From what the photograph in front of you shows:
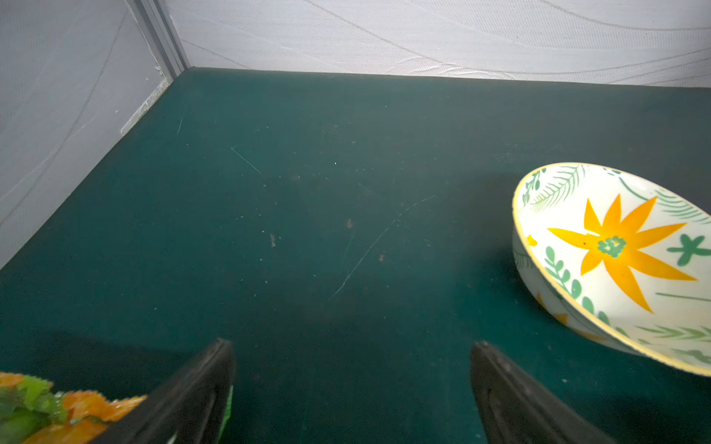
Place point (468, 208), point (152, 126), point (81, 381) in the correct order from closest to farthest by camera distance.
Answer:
point (81, 381) → point (468, 208) → point (152, 126)

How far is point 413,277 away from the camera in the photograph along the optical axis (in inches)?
7.03

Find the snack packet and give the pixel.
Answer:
(46, 407)

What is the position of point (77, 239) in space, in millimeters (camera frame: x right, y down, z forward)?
(-214, 18, 194)

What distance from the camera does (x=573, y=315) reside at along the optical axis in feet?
0.42

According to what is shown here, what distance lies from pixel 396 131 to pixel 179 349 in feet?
0.86

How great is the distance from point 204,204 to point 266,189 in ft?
0.17

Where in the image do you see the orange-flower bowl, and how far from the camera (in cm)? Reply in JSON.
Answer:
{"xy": [616, 261], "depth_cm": 17.3}

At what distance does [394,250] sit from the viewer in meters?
0.19

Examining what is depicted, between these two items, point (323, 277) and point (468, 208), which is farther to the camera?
point (468, 208)

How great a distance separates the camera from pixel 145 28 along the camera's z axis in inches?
13.36

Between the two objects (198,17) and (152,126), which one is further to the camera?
(198,17)

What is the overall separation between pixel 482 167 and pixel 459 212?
0.07 meters

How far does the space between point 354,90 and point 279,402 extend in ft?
1.07

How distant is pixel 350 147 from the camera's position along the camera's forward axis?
263 mm

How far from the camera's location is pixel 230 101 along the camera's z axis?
0.32 meters

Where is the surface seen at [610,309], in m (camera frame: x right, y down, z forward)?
(0.165, 0.057, 0.158)

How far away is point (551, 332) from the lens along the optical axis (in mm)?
158

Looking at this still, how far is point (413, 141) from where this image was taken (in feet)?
0.89
